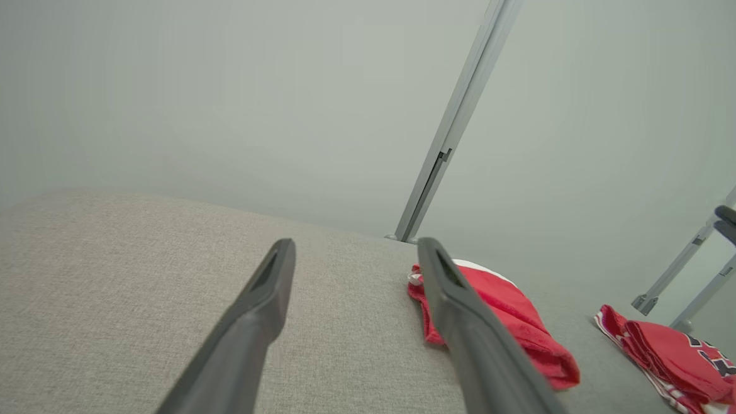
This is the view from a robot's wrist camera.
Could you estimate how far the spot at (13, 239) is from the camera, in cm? Roughly 28.1 centimeters from the viewpoint.
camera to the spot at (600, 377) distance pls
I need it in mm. Around 349 millimeters.
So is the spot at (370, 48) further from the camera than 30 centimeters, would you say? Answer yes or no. Yes.
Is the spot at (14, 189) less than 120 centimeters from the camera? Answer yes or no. Yes.
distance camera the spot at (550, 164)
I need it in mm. 838 millimeters.
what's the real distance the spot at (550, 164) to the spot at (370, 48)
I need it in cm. roughly 55.8 centimeters
